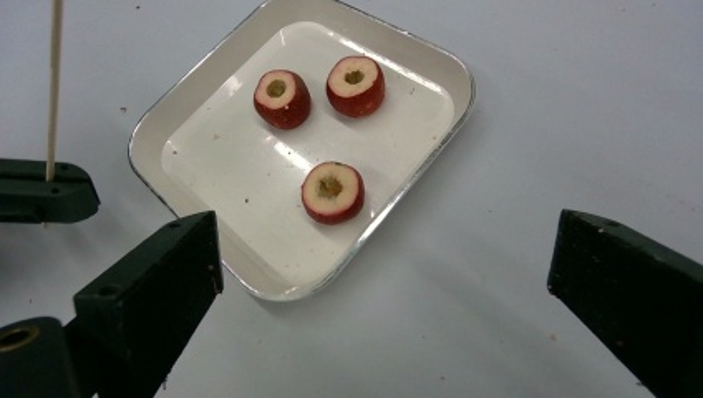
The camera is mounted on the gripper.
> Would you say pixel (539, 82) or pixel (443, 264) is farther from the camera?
pixel (539, 82)
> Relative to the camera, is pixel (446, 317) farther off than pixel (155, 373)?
yes
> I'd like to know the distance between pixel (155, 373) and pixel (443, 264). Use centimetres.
12.3
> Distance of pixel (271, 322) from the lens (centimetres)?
16.6
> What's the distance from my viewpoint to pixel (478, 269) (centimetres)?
15.7
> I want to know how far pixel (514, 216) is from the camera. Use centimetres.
16.3
